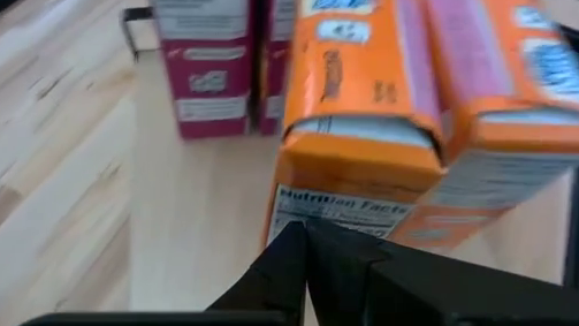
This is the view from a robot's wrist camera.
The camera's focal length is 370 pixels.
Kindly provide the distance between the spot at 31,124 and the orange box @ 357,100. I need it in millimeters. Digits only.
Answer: 423
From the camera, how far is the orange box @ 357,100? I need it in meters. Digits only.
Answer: 0.093
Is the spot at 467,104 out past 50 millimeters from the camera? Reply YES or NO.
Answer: YES
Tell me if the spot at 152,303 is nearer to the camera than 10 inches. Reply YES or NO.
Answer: YES
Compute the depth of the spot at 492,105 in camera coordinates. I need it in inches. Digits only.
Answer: 4.0
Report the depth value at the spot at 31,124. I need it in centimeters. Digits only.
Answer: 39.1
